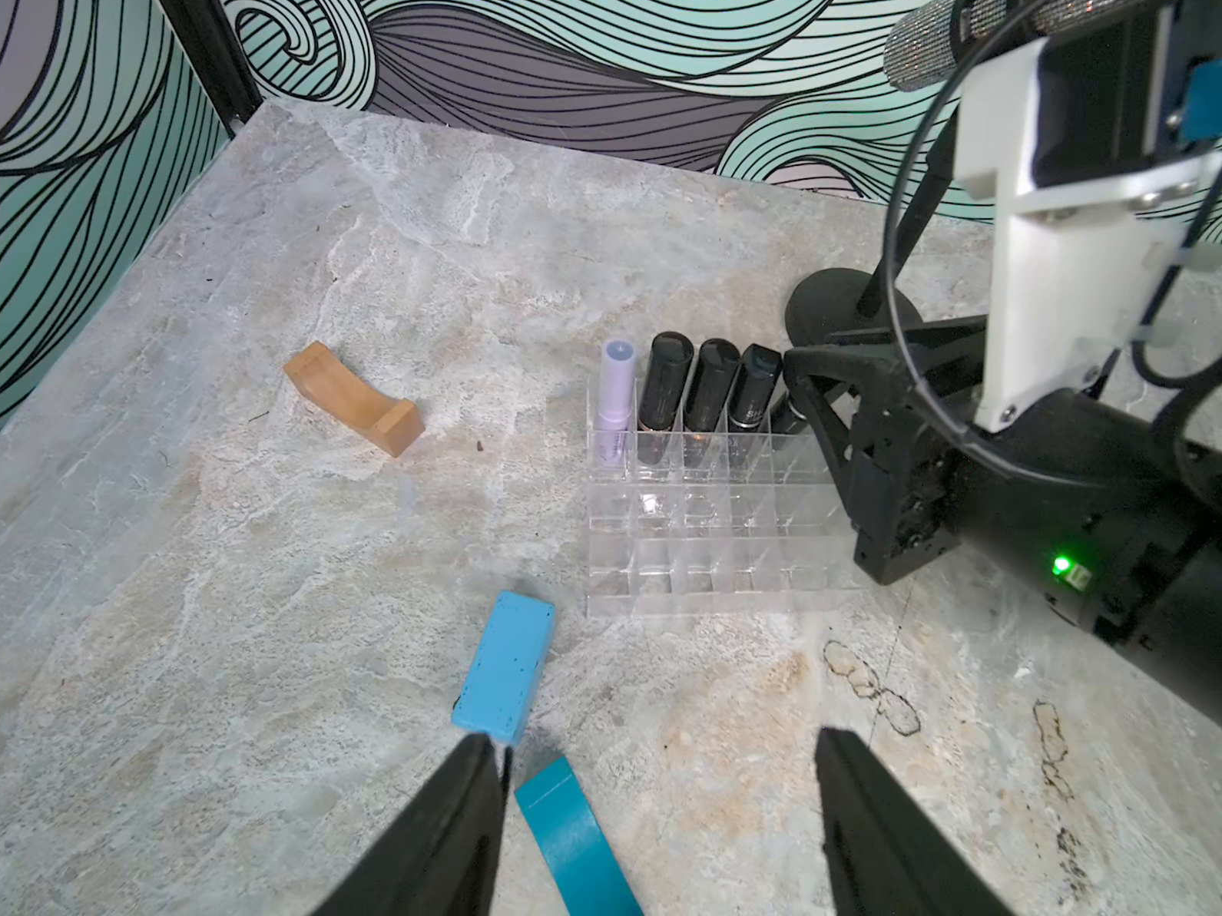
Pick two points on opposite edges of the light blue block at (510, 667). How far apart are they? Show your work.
Actual size ≈ 3.1 cm
Edge pixels: (476, 654), (540, 679)
Size in pixels = √((540 - 476)² + (679 - 654)²) = 69 px
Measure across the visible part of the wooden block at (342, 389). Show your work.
Actual size ≈ 8.3 cm
Edge pixels: (293, 356), (416, 439)
Size in pixels = √((416 - 293)² + (439 - 356)²) = 148 px
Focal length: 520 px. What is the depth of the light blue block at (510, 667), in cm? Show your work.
Depth = focal length · actual size / size in pixels = 520 · 3.1 / 69 = 23.4 cm
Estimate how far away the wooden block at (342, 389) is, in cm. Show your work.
Depth = focal length · actual size / size in pixels = 520 · 8.3 / 148 = 29.2 cm
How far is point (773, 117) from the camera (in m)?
0.48
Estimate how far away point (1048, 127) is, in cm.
14.0
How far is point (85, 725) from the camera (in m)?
0.22
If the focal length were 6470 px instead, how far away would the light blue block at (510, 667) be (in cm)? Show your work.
Depth = focal length · actual size / size in pixels = 6470 · 3.1 / 69 = 290.7 cm
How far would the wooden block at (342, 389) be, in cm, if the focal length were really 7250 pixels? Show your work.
Depth = focal length · actual size / size in pixels = 7250 · 8.3 / 148 = 406.6 cm
